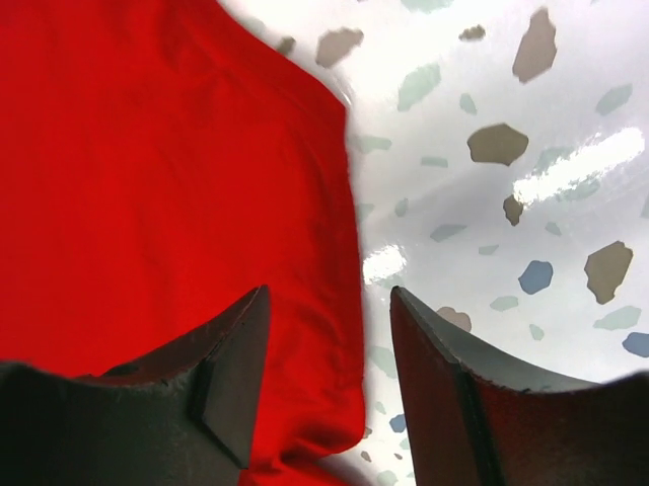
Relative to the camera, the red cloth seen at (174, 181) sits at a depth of 20.4 cm.
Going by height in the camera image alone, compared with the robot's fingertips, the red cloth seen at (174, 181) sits higher.
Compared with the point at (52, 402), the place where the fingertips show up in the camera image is higher.
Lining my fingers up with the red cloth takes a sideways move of 8.0 cm left.
